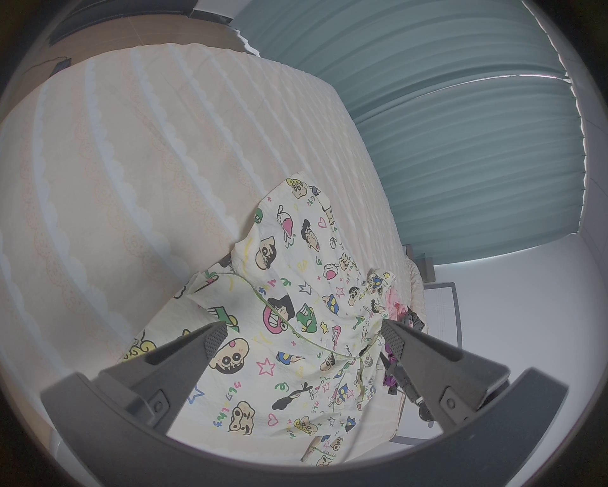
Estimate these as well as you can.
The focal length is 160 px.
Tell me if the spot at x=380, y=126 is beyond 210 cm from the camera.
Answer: no
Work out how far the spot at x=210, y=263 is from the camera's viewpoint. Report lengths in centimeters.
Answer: It's about 16 cm away.
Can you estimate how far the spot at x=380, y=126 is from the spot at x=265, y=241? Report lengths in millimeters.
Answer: Around 1408 mm, point to point.
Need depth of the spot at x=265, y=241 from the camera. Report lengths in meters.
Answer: Close to 0.21 m.
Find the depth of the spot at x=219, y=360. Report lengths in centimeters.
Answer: Its depth is about 14 cm.
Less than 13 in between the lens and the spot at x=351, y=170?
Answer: no
